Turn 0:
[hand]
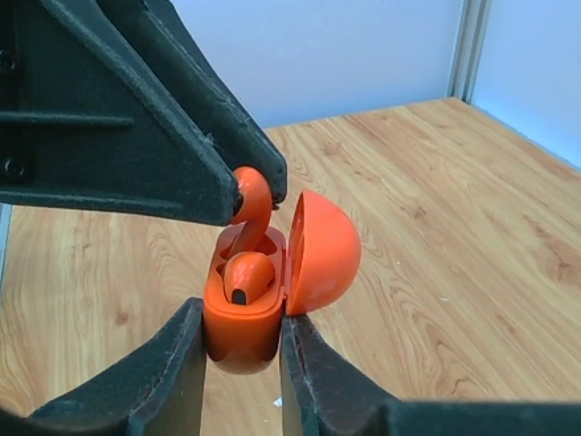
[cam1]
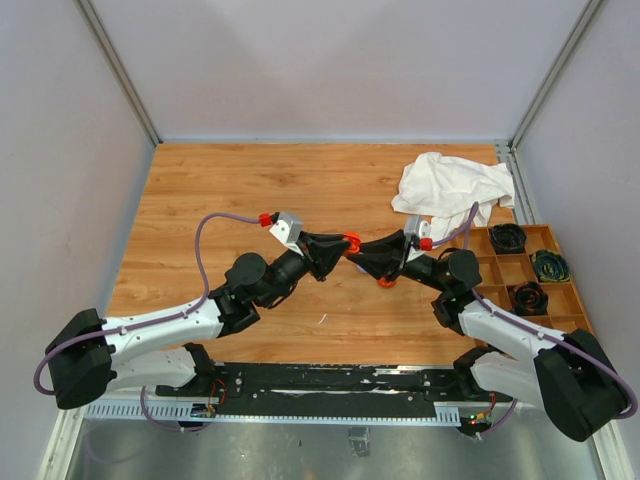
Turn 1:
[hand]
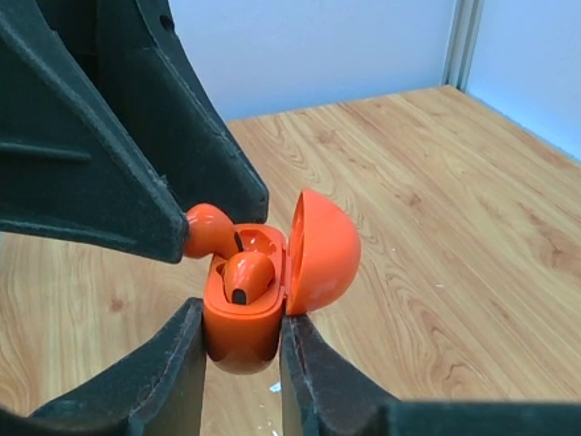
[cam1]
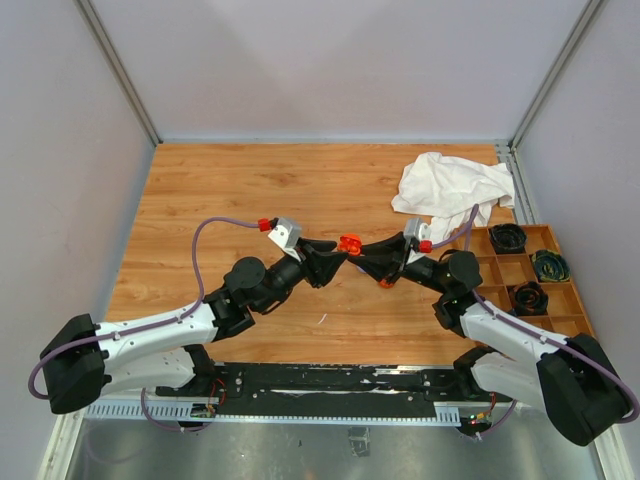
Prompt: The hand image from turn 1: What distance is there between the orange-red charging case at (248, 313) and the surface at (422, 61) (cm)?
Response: About 85.1 cm.

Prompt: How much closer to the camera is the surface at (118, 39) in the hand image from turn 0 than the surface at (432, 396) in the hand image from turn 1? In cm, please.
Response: 25.5 cm.

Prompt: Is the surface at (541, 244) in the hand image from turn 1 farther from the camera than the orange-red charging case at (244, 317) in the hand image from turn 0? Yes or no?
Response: Yes.

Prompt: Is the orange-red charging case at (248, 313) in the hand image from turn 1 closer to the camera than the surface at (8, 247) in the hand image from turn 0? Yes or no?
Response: Yes.

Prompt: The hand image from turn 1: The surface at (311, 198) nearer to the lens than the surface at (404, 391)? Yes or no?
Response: Yes.

